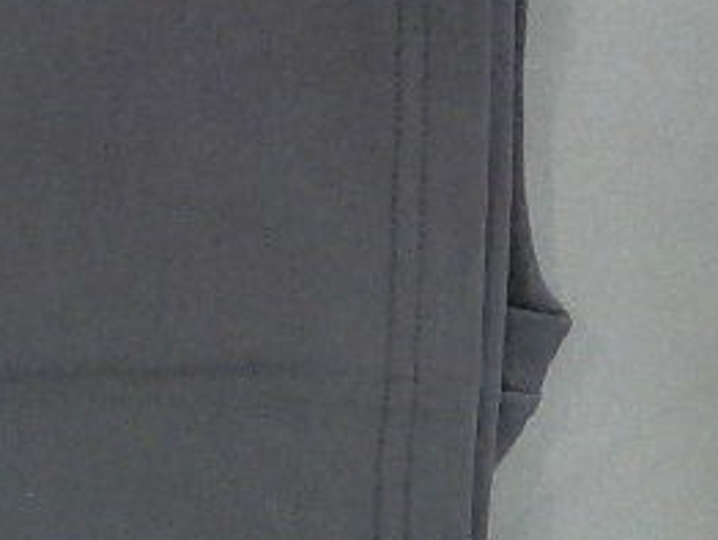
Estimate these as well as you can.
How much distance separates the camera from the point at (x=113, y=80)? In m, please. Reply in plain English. Somewhere near 0.290 m.
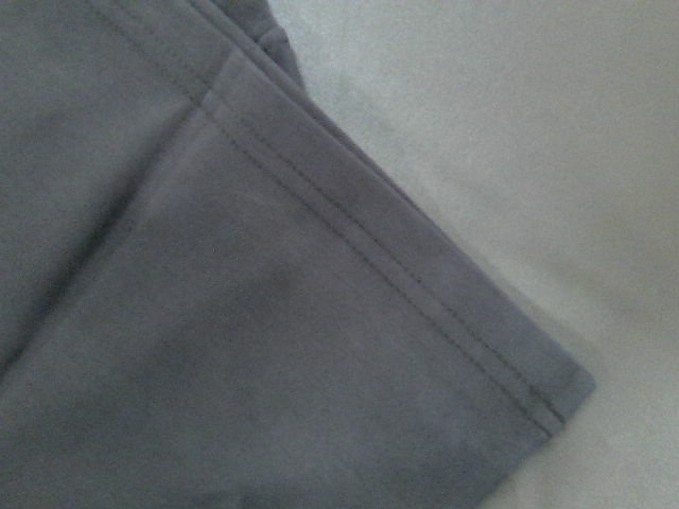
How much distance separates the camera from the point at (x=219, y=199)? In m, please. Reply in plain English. Somewhere near 0.147 m.
